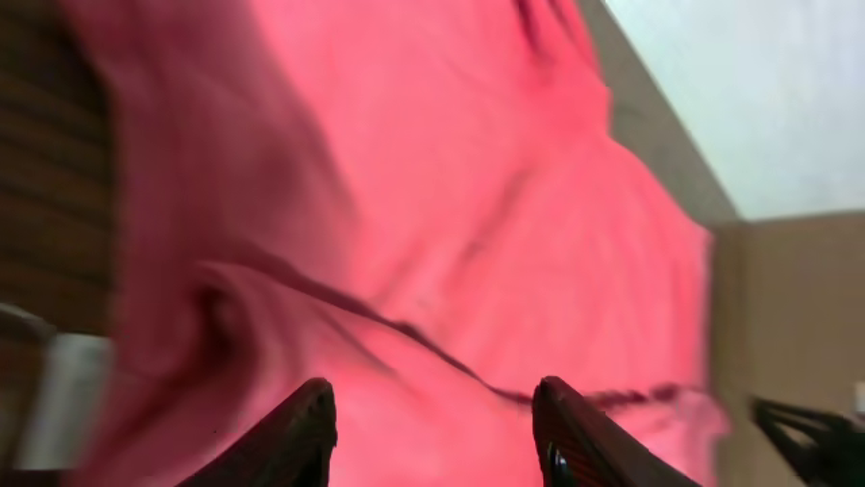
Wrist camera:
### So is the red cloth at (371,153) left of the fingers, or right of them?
left

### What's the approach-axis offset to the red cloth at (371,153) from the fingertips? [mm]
118mm

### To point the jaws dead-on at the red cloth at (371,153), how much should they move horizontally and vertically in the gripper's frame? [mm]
left 28mm; up 24mm

